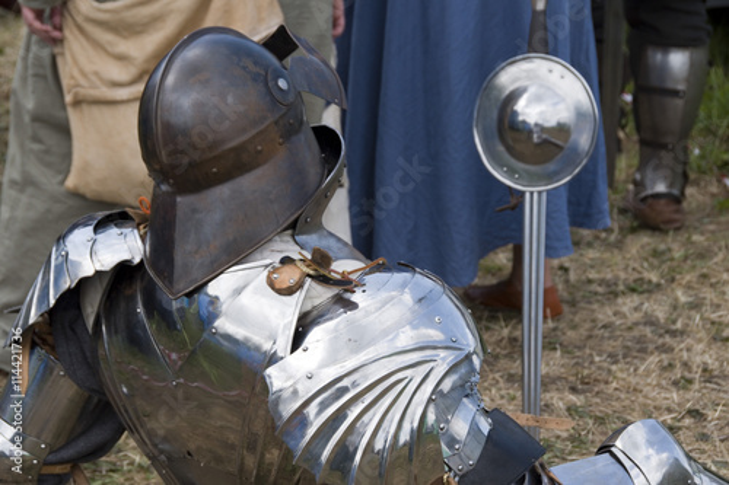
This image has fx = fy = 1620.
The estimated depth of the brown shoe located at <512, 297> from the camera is 3.60 m.
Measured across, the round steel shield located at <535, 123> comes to 0.23 m.
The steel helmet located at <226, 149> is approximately 0.26 m in width.
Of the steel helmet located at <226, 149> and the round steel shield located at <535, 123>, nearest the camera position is the steel helmet.
